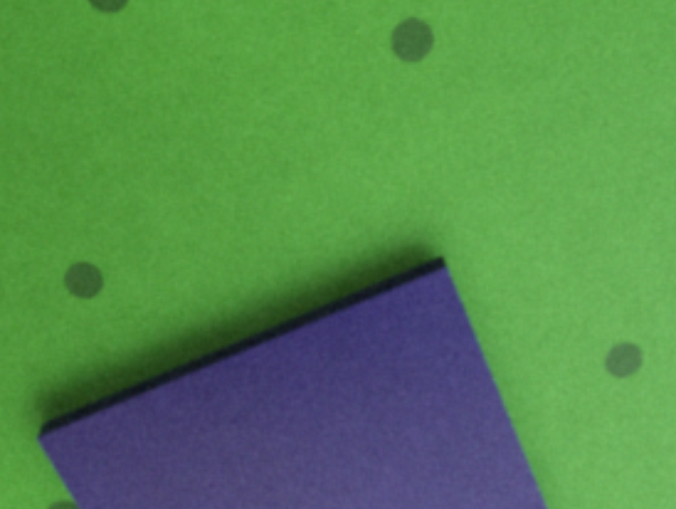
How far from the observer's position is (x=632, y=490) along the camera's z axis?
0.162 m

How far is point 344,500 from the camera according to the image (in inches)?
6.12

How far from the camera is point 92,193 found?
145 mm

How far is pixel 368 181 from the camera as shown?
146 mm

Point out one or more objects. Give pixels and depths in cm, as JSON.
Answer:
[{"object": "tile", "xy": [324, 507], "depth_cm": 15.6}]

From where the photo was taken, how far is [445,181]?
0.480 feet

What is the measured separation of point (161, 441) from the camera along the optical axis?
0.497ft

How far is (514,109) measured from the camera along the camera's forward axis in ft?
0.471

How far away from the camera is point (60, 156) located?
5.64 inches
